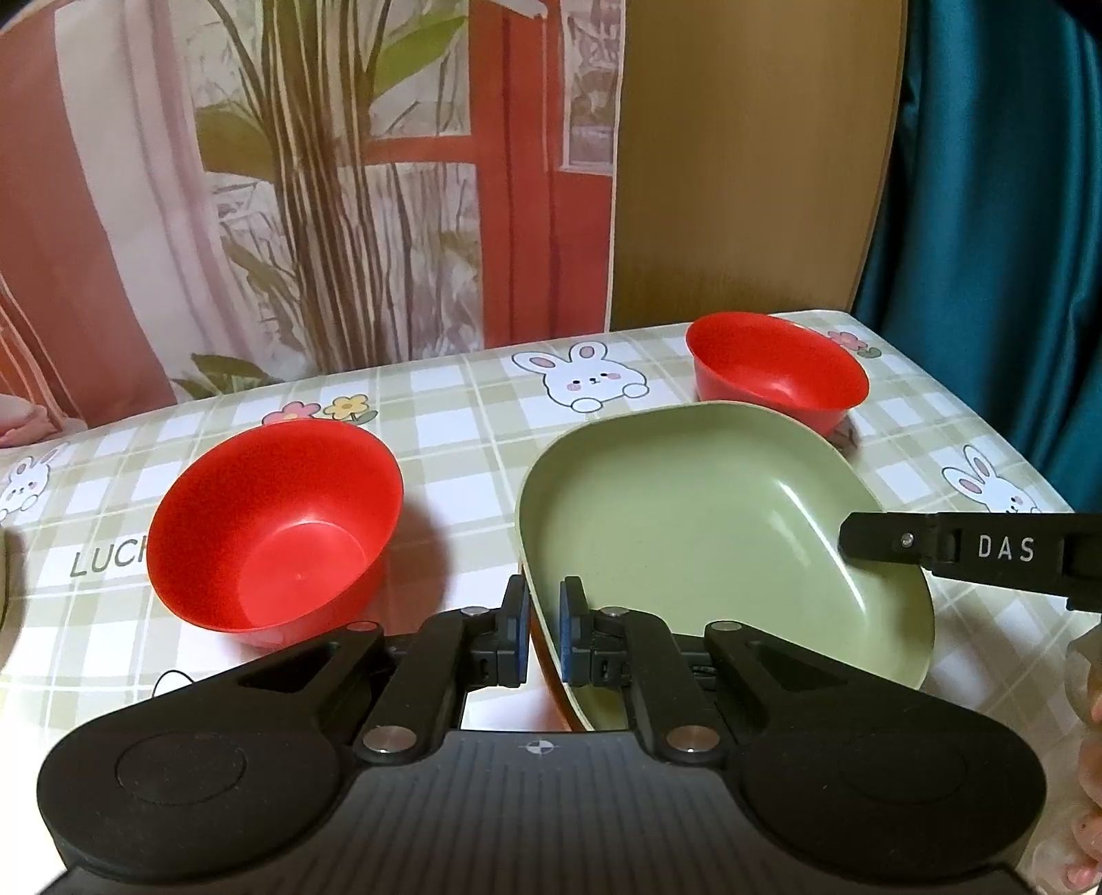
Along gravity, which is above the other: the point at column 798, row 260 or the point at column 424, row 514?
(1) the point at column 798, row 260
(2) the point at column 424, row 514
1
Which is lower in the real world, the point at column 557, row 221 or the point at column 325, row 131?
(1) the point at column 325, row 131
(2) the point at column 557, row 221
2
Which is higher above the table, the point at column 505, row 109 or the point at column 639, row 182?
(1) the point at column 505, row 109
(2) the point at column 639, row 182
1
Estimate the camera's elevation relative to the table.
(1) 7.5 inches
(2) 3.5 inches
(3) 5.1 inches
1
